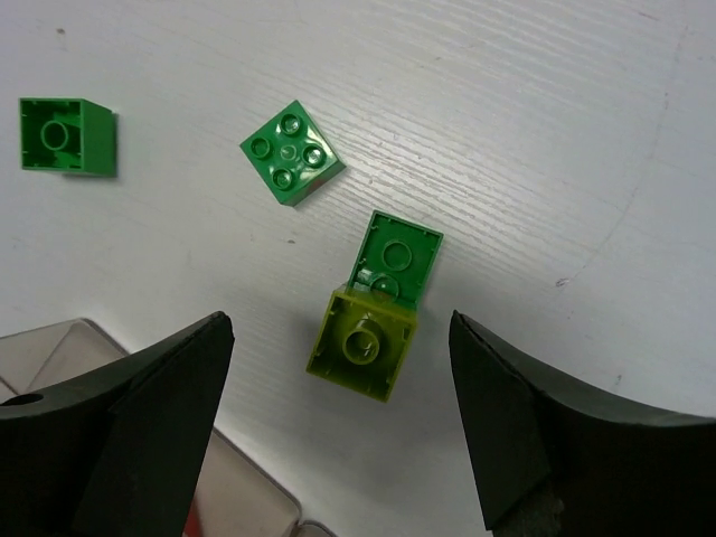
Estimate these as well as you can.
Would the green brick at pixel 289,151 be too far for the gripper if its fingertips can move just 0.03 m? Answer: Yes
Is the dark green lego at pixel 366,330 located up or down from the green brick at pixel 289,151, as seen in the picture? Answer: Down
